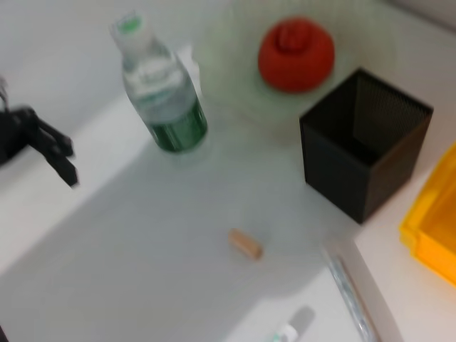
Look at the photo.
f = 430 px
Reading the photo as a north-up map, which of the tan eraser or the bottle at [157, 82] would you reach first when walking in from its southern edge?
the tan eraser
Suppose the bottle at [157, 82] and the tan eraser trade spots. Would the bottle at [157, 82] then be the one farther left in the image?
no
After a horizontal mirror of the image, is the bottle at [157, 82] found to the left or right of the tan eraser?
right
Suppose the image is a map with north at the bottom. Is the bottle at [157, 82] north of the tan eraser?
no
